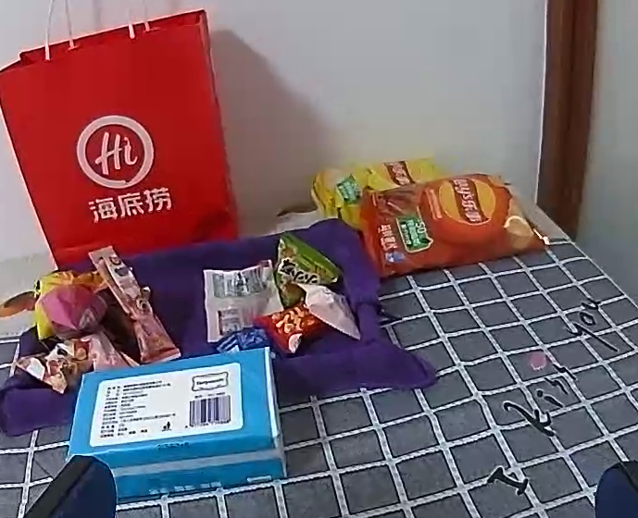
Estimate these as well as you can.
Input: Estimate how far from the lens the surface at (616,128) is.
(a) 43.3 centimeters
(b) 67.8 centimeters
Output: b
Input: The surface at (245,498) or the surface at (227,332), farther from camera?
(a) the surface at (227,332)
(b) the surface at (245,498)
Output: a
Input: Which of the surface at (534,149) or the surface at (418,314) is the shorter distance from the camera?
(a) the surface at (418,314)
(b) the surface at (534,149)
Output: a
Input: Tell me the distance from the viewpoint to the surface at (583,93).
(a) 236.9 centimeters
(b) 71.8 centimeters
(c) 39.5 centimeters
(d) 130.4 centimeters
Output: b
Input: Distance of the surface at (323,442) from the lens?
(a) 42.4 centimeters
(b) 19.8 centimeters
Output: a
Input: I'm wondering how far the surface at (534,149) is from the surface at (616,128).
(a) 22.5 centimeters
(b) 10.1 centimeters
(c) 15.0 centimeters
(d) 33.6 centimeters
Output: c
